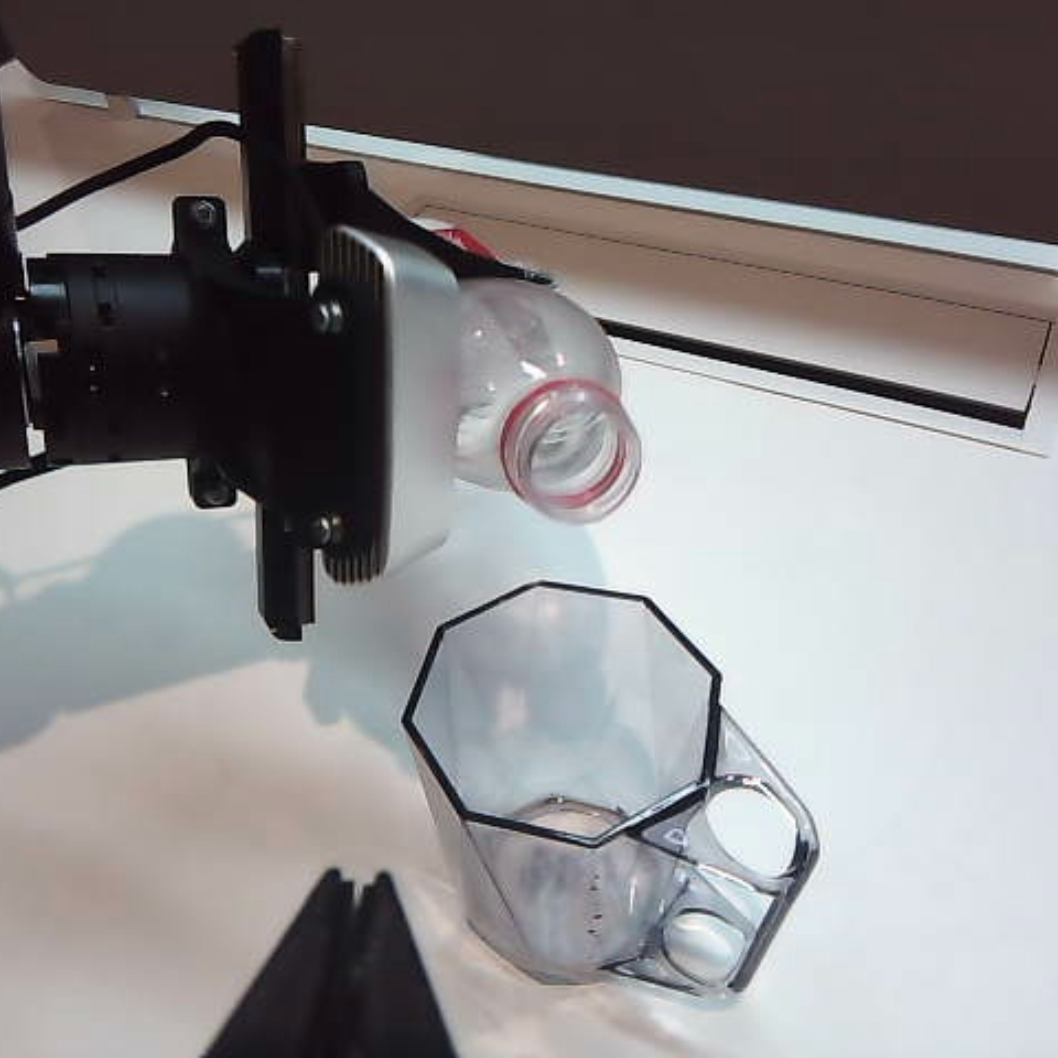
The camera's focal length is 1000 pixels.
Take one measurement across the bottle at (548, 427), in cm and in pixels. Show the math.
Actual size ≈ 5.8 cm
Opposite edges: (547, 514), (551, 291)
Apparent size = √((551 − 547)² + (514 − 291)²) = 223 px
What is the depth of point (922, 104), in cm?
51.1
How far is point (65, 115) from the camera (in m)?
0.830
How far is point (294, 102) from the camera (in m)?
0.269
